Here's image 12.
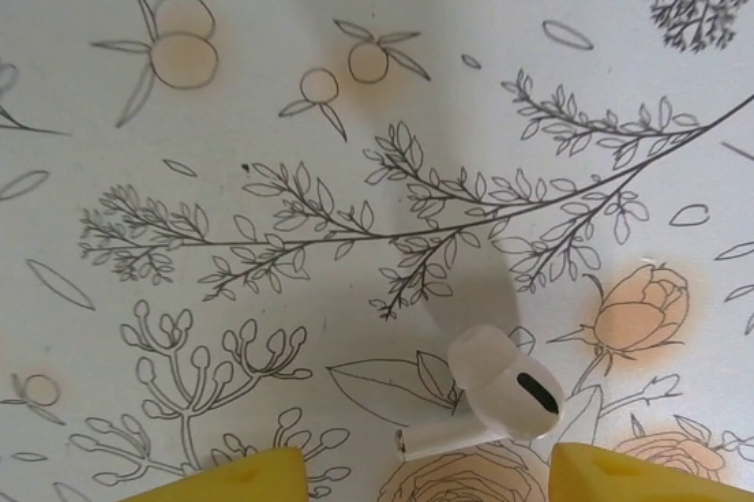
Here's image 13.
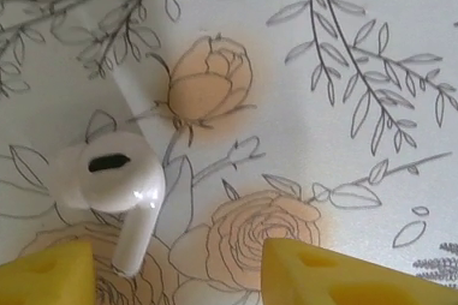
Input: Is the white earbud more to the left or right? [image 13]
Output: left
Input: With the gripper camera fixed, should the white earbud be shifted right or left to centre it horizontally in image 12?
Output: left
